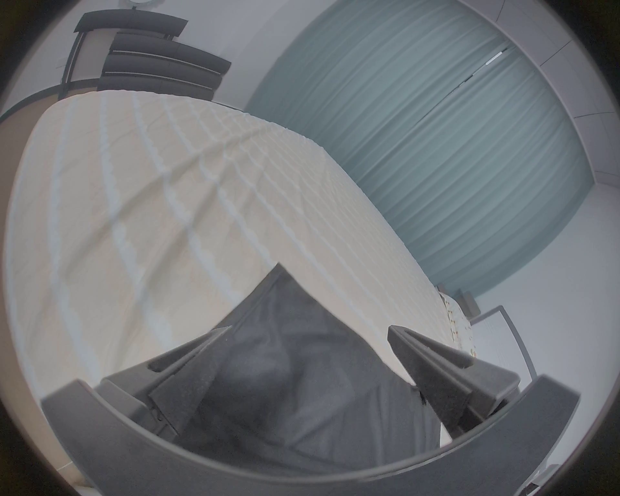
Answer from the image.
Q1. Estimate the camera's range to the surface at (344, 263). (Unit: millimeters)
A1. Estimated at 364 mm.

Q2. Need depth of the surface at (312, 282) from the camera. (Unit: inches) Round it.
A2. About 10 in.

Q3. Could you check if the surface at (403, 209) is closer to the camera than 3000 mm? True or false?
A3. True

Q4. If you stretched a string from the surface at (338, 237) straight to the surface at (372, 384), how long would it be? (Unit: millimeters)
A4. ~317 mm

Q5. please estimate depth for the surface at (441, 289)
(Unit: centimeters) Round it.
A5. 130 cm or so.

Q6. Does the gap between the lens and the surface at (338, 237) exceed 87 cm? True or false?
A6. False

